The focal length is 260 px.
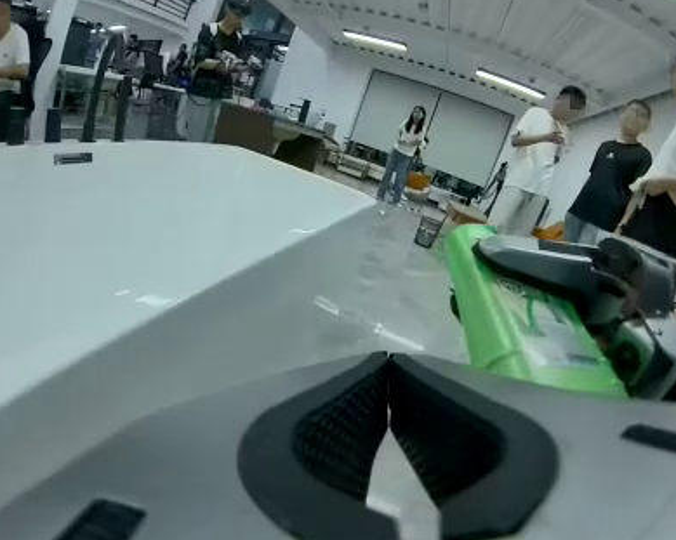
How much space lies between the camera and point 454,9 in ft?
7.096

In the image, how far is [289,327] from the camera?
608 mm

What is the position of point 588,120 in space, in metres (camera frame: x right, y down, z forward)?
(4.320, -2.499, 2.829)

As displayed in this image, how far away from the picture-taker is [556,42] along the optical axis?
1796 mm

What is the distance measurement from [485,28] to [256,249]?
14.033 ft

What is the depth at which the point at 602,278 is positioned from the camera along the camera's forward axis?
11.9cm

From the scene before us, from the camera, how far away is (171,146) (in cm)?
80.6

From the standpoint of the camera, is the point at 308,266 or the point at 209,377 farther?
the point at 308,266

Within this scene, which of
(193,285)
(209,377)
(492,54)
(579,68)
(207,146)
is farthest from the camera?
(492,54)

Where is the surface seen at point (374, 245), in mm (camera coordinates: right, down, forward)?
(304, -202, 2188)

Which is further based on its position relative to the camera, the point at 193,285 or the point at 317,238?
the point at 317,238

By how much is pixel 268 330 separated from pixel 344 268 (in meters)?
0.446

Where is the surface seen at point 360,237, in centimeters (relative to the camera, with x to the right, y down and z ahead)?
(7.6, -11.3, 89.6)

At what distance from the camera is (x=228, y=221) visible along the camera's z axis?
437 millimetres

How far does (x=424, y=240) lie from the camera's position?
255.1cm

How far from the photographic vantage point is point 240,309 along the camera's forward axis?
36.2 cm

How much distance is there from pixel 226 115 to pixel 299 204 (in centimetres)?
140.0

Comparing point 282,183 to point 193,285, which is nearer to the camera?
point 193,285

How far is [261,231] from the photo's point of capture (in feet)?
1.428

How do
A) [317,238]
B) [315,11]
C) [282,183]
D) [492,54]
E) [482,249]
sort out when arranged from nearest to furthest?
1. [482,249]
2. [317,238]
3. [282,183]
4. [492,54]
5. [315,11]

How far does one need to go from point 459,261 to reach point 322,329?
0.854 meters

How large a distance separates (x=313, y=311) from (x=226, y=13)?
2.368m

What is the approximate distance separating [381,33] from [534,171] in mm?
3908
